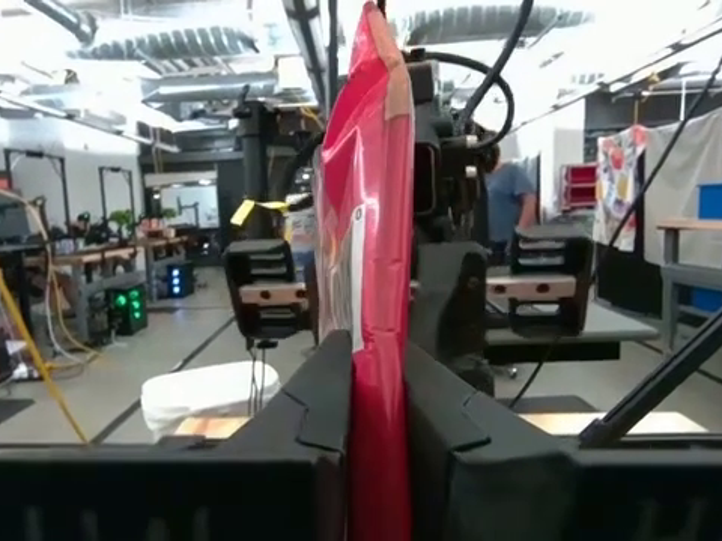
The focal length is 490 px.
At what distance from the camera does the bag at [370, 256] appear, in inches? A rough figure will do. around 3 inches
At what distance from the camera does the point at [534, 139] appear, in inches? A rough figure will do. around 215 inches
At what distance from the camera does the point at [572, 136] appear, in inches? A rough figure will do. around 212 inches
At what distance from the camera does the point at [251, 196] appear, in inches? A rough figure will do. around 38 inches
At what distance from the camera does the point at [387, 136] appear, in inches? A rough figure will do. around 4 inches
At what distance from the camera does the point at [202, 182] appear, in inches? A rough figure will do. around 207 inches
